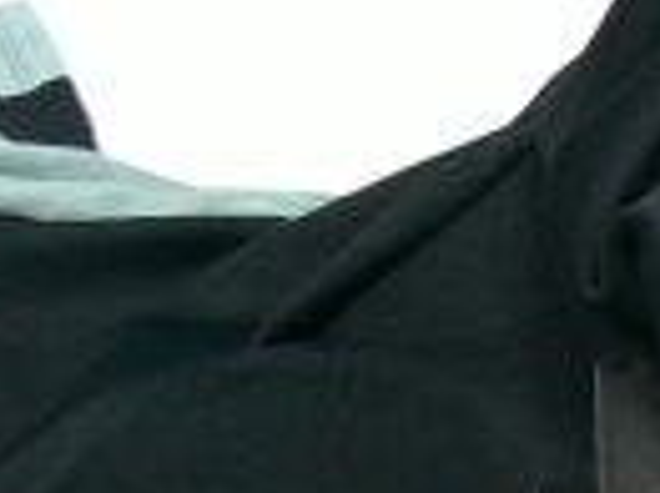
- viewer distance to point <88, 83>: 15.7 in
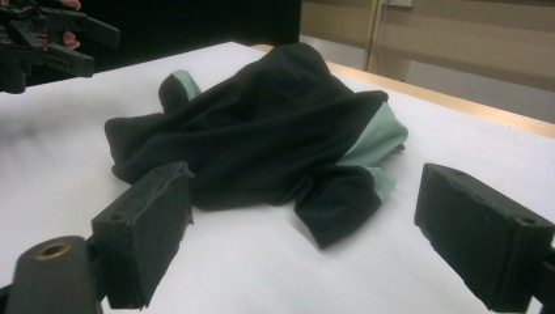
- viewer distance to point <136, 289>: 2.6 in
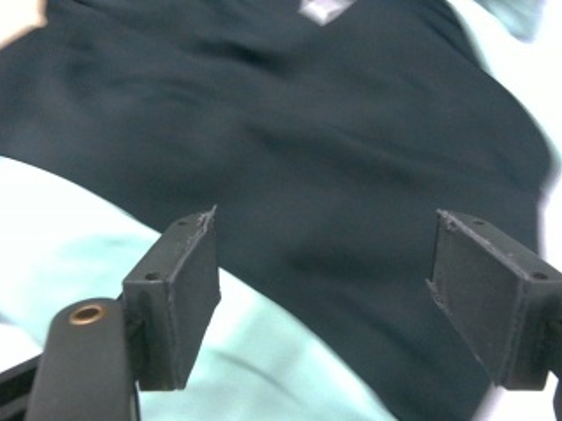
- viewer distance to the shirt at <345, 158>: 7.9 in
